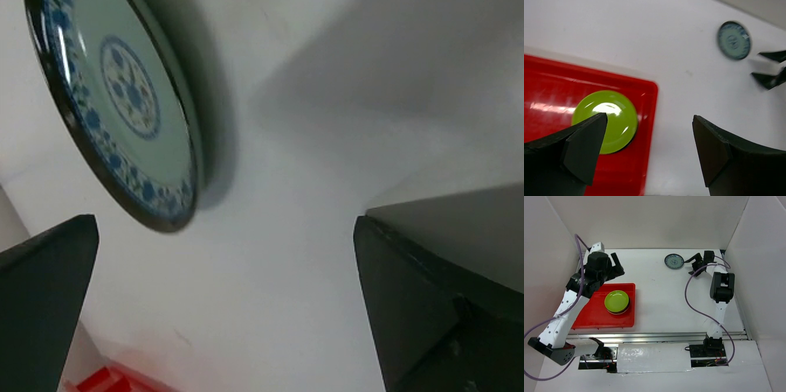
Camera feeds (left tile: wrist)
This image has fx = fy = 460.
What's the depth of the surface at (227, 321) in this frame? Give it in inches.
11.0
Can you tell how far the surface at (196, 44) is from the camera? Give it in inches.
6.7
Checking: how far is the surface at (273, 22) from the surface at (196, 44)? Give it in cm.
4.4
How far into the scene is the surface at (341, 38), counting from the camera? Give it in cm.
12.1
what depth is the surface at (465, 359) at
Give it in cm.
7.9
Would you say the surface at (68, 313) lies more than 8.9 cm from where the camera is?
Yes
